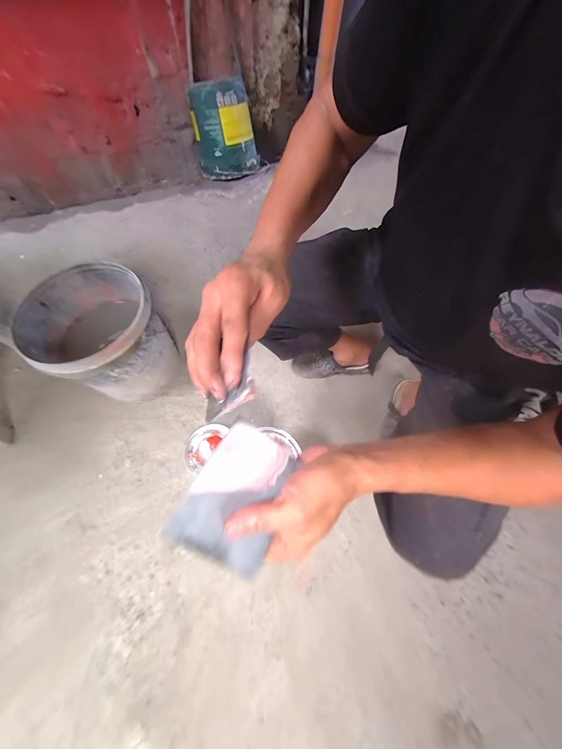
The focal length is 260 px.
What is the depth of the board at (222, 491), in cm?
24.6
